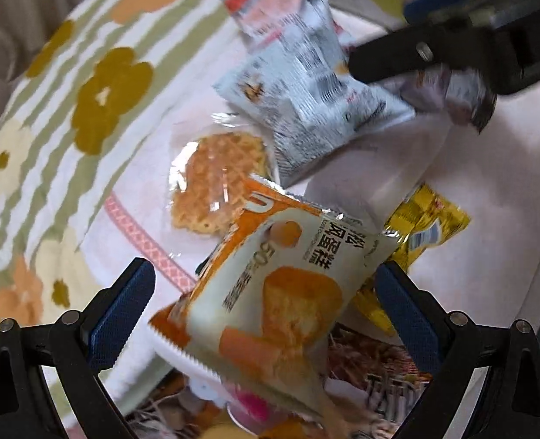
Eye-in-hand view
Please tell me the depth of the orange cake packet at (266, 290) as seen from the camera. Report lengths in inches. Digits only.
4.7
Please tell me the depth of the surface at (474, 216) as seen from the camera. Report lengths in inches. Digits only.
7.4
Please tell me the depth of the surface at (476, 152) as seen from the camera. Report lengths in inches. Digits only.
7.6
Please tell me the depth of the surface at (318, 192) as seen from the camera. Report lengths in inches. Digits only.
7.3
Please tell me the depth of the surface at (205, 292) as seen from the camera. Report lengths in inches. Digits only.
4.8
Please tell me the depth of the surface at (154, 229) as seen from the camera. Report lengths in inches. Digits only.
9.0
